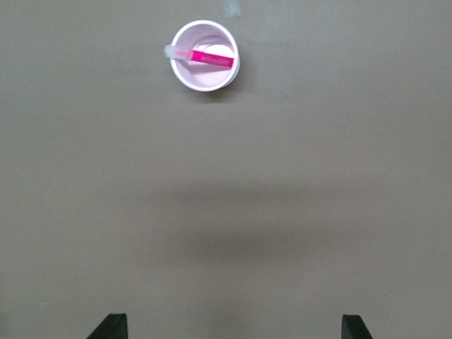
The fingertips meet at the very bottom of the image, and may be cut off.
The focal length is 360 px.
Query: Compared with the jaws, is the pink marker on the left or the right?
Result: Left
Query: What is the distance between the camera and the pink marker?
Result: 18.5 inches
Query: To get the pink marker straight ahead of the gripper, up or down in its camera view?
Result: Up
